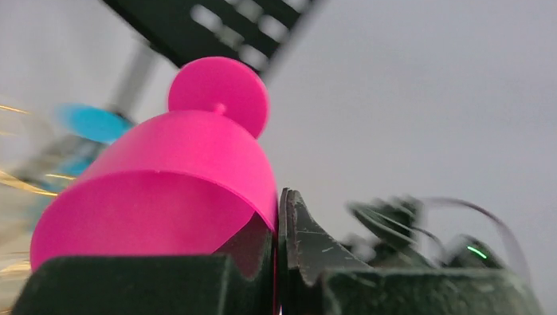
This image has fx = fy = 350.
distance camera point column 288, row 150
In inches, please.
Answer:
36.3
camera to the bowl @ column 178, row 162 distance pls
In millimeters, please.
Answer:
98
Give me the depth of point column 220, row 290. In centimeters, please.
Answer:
3.2
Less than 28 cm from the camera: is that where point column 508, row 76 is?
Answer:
No
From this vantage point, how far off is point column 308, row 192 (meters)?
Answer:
0.911
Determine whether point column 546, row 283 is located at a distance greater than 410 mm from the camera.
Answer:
Yes
